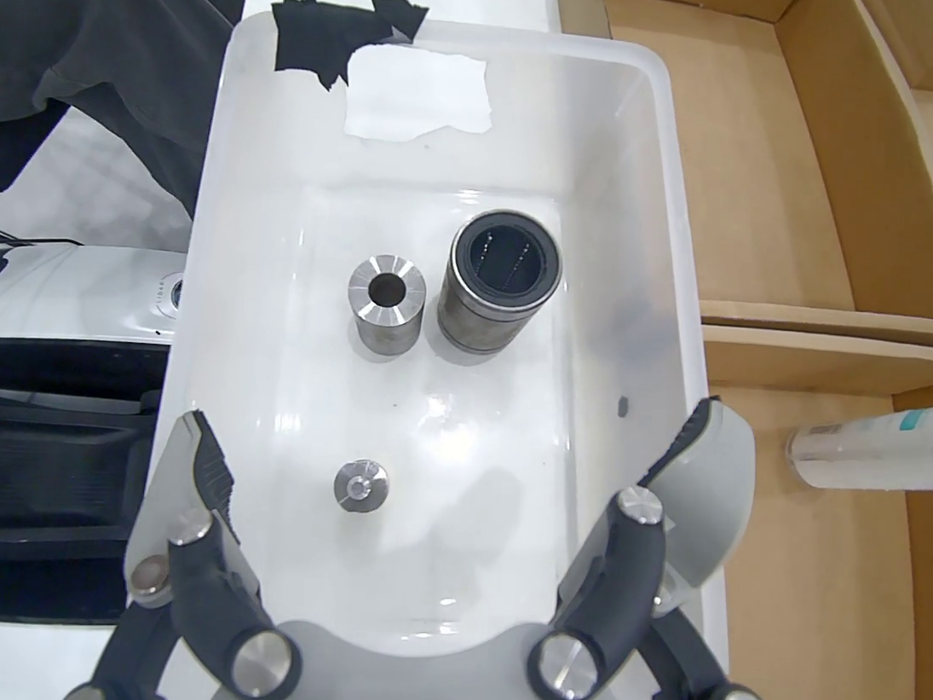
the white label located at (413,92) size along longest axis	72 millimetres
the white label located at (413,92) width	45 millimetres
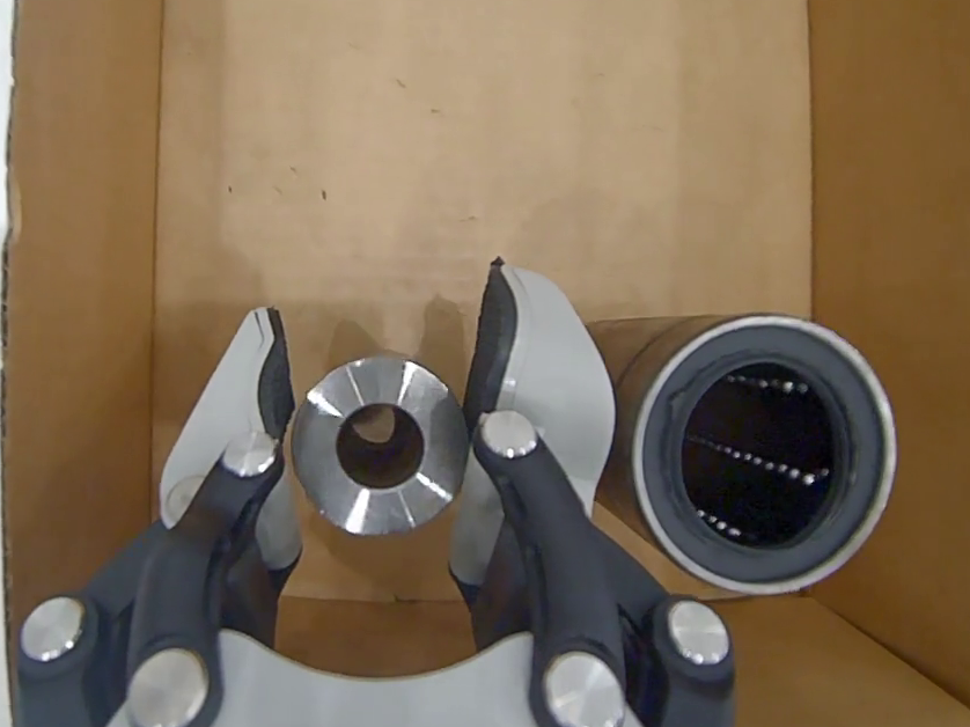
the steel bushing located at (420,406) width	36 millimetres
